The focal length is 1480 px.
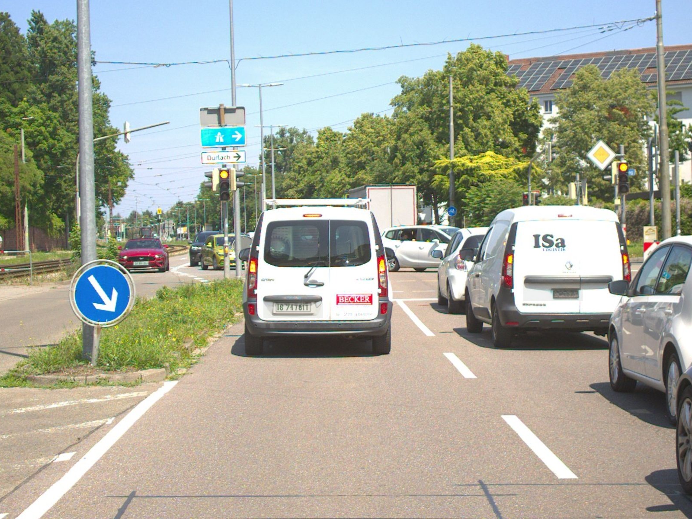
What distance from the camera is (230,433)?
1107 centimetres

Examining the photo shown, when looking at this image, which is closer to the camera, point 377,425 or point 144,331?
point 377,425

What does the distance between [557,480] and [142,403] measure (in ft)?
16.7

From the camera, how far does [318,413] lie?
12.2m

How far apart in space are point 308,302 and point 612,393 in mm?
4568

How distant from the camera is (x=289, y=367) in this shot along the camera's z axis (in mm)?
16122

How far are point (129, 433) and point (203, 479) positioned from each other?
2.21 meters

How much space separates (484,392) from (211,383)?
2.76 metres

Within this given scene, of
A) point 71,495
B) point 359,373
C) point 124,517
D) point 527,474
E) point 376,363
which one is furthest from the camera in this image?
point 376,363

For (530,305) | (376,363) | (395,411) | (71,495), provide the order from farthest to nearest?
(530,305), (376,363), (395,411), (71,495)

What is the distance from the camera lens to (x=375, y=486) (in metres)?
8.81

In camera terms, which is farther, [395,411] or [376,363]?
[376,363]

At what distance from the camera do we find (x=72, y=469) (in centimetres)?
952

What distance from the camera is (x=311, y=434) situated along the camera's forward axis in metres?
11.0

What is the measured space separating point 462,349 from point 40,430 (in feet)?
26.4

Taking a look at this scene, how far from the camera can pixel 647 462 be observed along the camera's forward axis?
32.0ft

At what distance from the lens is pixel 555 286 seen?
1802 centimetres

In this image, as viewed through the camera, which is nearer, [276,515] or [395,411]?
[276,515]

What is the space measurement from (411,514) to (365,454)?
201cm

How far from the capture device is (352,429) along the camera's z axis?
11215 millimetres

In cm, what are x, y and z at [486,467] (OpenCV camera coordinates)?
(90, 132, 950)

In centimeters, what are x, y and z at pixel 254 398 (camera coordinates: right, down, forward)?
(-82, 124, 1325)

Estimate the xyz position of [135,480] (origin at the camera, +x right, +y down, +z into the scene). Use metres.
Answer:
(-1.27, 1.32, 8.92)
